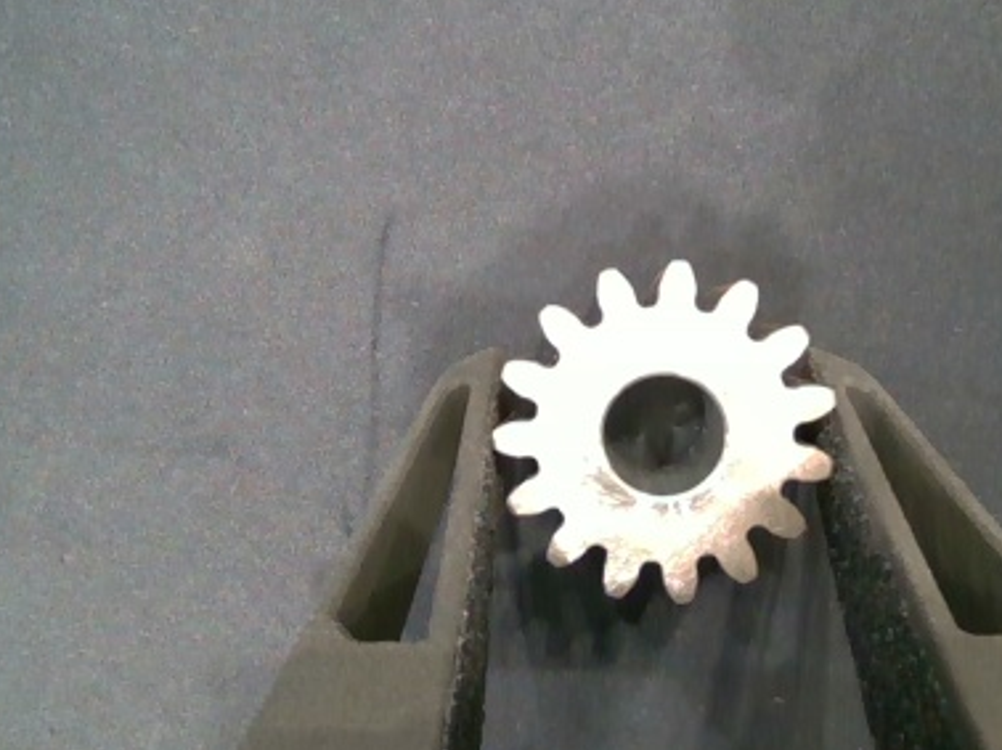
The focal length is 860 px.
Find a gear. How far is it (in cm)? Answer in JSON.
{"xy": [661, 446], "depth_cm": 11.9}
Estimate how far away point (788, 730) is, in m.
0.13
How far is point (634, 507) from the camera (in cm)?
10.7
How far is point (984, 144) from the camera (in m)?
0.12
